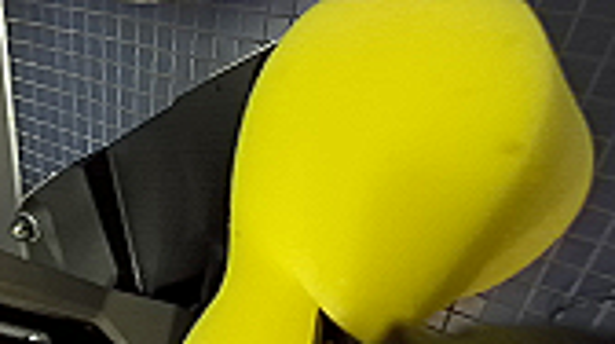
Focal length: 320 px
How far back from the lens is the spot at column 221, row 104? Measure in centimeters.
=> Roughly 36.3 centimeters from the viewpoint.
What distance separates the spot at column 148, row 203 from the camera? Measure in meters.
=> About 0.484 meters from the camera.
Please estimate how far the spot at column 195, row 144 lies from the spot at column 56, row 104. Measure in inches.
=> Approximately 28.9 inches.
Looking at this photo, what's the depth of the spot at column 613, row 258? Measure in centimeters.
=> Roughly 50.4 centimeters.
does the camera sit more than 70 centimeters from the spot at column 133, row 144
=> no
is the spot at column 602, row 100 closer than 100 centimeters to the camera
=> yes
